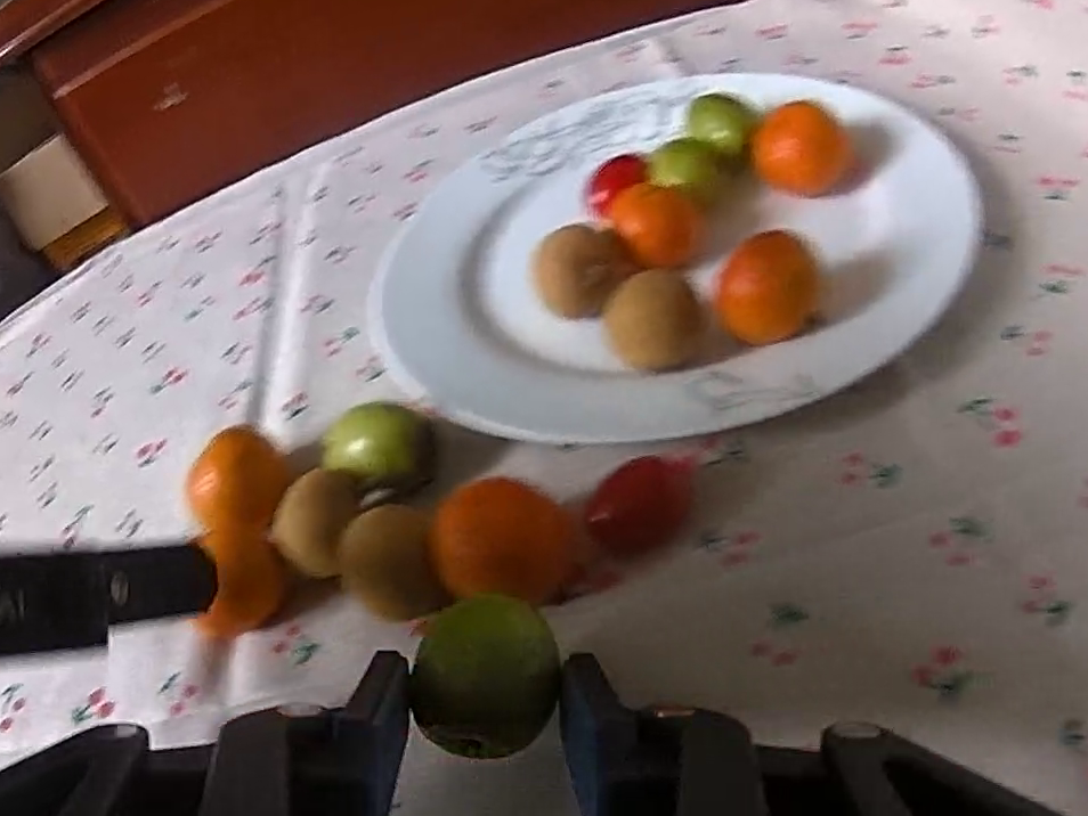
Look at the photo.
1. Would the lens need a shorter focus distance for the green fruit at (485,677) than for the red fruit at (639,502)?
yes
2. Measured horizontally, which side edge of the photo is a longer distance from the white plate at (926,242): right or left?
left
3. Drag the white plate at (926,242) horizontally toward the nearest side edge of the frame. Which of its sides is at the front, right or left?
right
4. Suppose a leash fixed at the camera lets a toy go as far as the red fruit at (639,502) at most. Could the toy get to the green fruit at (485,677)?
yes
